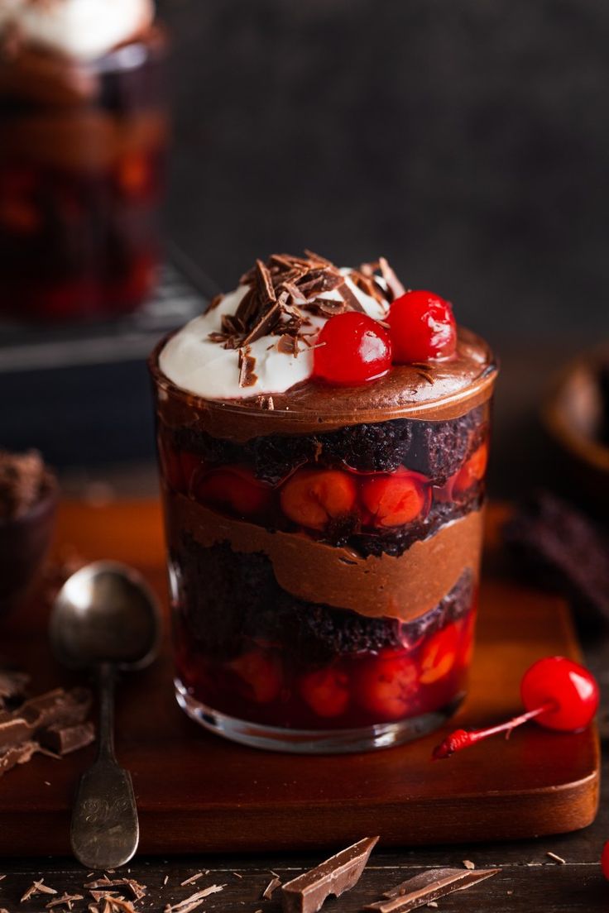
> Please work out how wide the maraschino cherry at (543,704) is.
1.7 centimetres.
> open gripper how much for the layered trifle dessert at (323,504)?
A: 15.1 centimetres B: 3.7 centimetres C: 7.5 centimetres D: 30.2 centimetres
C
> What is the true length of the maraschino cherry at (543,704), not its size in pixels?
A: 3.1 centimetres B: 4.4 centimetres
B
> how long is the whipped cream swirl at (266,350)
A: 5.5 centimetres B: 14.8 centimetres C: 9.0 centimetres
A
